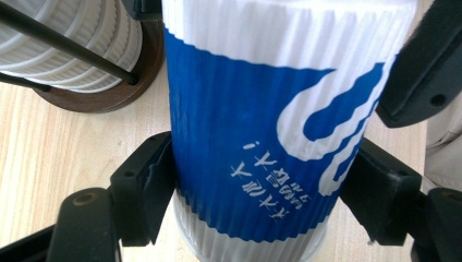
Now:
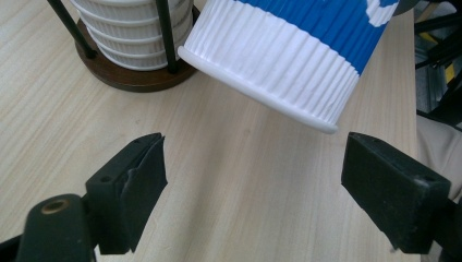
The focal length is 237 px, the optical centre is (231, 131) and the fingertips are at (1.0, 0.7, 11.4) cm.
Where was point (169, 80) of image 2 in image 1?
[133, 92]
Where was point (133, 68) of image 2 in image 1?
[92, 91]
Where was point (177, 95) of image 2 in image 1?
[147, 103]
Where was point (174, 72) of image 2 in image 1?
[135, 82]
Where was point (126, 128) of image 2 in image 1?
[112, 152]
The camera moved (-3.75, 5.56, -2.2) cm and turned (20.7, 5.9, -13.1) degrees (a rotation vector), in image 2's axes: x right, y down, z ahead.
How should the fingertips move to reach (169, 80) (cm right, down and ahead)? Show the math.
In image 1: (133, 92)
Lens distortion: small
With the camera's turn undone = (133, 92) rotated by (-20.7, -5.9, 13.1) degrees = (106, 153)
Parallax in y = 153 - 80 = 73 px
Pixels from centre = 153 - 131 = 22 px
Depth = (focal length × move down - pixels from centre × move ahead) / parallax = (237 × 5.56 - 22 × (-2.2)) / 73 = (1317.72 - (-48.4)) / 73 = 1366.12 / 73 = 18.7 cm
Right of the camera = (x - centre x) × depth / focal length = (169 - 231) × 18.7 / 237 = -4.9 cm
Down from the camera = (y - centre y) × depth / focal length = (80 - 131) × 18.7 / 237 = -4.0 cm
From the fingertips = (right, down, depth) - fingertips = (-4.9, -4.0, 18.7) - (1.0, 0.7, 11.4) = (-5.9, -4.7, 7.3) cm
Between the fingers? no
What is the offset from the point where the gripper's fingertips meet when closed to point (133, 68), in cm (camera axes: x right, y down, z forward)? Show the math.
In image 1: (92, 91)
Lens distortion: small
With the camera's turn undone = (92, 91) rotated by (-20.7, -5.9, 13.1) degrees = (64, 142)
Parallax in y = 142 - 68 = 74 px
Pixels from centre = 142 - 131 = 11 px
Depth = (focal length × move down - pixels from centre × move ahead) / parallax = (237 × 5.56 - 11 × (-2.2)) / 74 = (1317.72 - (-24.2)) / 74 = 1341.92 / 74 = 18.1 cm
Right of the camera = (x - centre x) × depth / focal length = (133 - 231) × 18.1 / 237 = -7.5 cm
Down from the camera = (y - centre y) × depth / focal length = (68 - 131) × 18.1 / 237 = -4.8 cm
From the fingertips = (right, down, depth) - fingertips = (-7.5, -4.8, 18.1) - (1.0, 0.7, 11.4) = (-8.5, -5.5, 6.7) cm
Between the fingers? no
